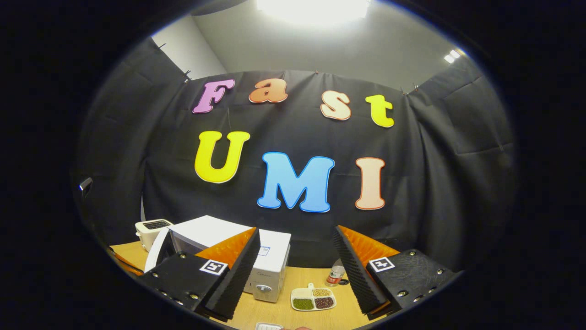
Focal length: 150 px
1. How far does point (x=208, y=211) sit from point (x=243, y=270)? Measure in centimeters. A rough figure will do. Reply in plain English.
About 69 cm apart.
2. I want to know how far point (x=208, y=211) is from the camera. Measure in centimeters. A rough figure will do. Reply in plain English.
62 cm, roughly.
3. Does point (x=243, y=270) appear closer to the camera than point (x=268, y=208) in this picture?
Yes
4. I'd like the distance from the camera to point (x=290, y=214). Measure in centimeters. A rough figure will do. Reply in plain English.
63 cm or so.
